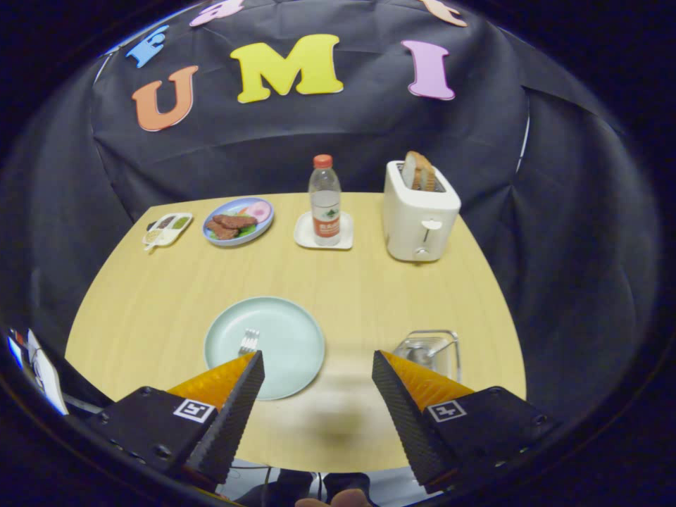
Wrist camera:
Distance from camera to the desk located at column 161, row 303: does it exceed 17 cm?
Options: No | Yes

Yes

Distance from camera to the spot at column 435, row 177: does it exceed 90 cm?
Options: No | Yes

No

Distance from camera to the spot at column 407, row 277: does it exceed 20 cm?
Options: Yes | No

Yes

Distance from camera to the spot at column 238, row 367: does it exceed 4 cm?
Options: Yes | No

Yes

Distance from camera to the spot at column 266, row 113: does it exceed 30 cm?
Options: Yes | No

Yes

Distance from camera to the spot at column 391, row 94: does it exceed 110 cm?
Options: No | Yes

No

